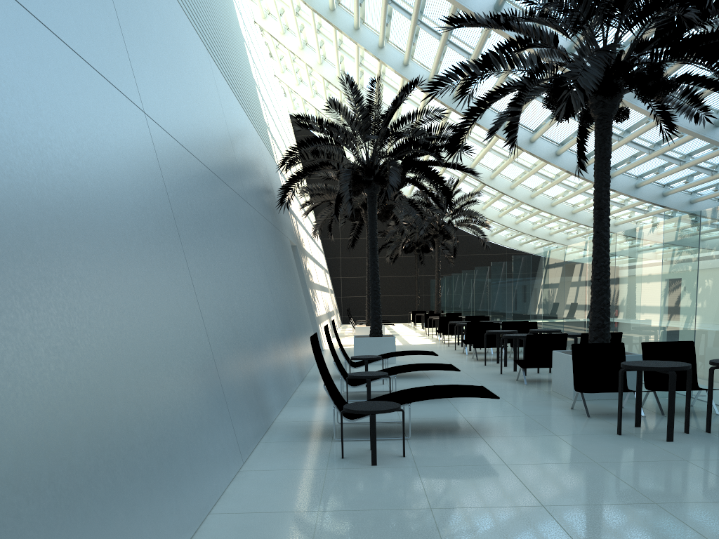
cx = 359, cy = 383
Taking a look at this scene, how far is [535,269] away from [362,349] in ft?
18.4

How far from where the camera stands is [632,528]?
4.00 metres

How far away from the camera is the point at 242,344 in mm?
7116

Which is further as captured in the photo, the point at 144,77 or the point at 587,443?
the point at 587,443

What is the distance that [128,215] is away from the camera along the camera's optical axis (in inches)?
171

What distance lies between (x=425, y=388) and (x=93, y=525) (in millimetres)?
5013

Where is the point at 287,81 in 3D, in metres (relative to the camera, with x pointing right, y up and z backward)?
(-3.68, 15.43, -31.30)

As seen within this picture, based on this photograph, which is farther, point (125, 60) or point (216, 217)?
point (216, 217)

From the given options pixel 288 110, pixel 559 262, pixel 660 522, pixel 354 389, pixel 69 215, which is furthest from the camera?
pixel 288 110

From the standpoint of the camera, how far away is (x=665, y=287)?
8683 millimetres

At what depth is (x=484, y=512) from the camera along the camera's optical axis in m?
4.37

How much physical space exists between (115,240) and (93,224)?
0.96ft

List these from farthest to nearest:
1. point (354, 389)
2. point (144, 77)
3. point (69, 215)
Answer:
point (354, 389) > point (144, 77) > point (69, 215)

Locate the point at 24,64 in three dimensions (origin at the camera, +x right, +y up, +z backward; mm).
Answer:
(-1798, 1712, -3289)

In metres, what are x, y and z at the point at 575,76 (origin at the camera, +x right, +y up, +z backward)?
(2.57, 3.65, -7.29)

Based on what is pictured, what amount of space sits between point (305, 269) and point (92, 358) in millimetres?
17020

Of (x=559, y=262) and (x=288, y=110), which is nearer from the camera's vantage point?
(x=559, y=262)

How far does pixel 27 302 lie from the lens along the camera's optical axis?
2736 millimetres

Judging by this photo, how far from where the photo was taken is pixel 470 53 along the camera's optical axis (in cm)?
1689

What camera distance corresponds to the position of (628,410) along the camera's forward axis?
26.5 feet

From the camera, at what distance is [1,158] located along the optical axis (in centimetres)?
282

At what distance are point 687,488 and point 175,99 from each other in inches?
252

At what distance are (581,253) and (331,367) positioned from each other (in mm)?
6029
